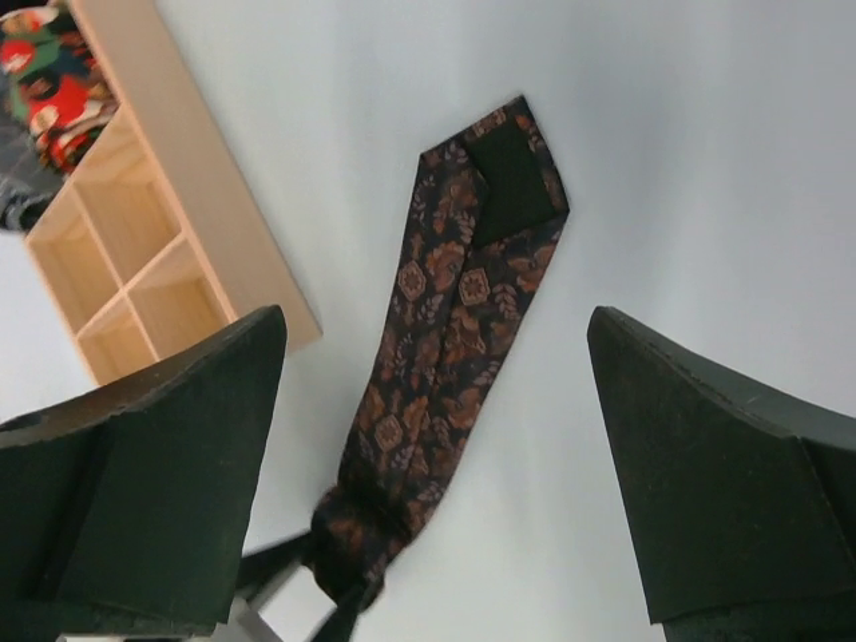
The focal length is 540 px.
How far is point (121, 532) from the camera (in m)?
0.080
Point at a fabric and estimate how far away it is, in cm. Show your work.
Location: (488, 206)
Edges: (372, 595), (520, 97)
Apparent size = √((520 − 372)² + (595 − 97)²) = 520 px
Actual size ≈ 28.3 cm
Distance = focal length × actual size / apparent size = 540 × 28.3 / 520 = 29.4 cm
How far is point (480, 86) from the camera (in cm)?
27.4
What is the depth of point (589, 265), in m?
0.256
